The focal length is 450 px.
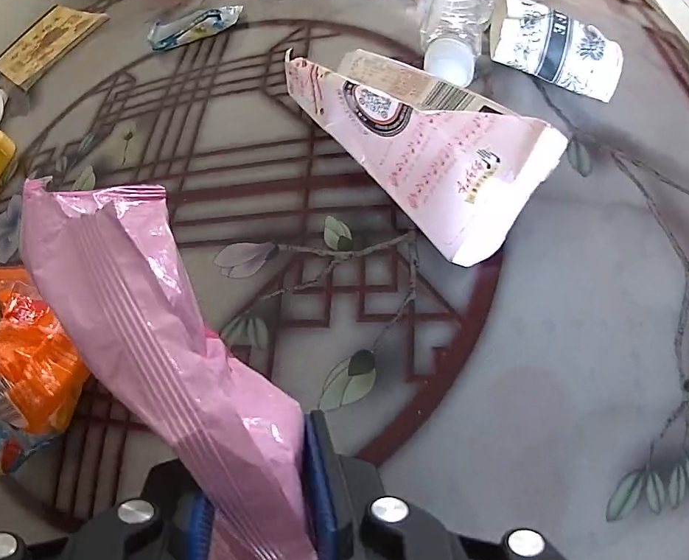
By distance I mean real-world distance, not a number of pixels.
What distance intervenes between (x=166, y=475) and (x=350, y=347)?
0.443 ft

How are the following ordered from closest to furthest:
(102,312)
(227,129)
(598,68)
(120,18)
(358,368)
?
1. (102,312)
2. (358,368)
3. (598,68)
4. (227,129)
5. (120,18)

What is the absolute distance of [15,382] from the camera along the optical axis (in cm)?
17.8

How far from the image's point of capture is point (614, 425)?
174mm

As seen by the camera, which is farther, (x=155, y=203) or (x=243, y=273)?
(x=243, y=273)

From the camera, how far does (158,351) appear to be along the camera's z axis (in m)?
0.087

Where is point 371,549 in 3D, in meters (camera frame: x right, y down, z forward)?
(0.007, 0.048, 0.072)

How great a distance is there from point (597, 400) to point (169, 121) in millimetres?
339

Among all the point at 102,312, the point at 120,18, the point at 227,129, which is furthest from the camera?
the point at 120,18

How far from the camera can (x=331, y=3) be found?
36.5 cm

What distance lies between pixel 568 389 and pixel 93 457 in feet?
0.802

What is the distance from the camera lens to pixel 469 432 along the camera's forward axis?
0.610 feet

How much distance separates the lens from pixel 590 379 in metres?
0.186

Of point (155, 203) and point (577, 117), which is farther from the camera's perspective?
point (577, 117)

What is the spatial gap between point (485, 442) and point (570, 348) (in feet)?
0.199

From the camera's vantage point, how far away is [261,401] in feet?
0.342

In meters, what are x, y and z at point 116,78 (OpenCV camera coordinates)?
(-0.219, -0.209, 0.382)

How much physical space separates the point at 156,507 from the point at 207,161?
0.258 metres

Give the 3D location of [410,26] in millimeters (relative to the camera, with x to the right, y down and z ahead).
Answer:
(62, -204, 326)

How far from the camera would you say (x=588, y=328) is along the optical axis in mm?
197

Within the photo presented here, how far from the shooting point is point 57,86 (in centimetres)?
41.5

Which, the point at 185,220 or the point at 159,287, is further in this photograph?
the point at 185,220

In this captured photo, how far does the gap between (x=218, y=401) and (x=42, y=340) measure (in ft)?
0.562
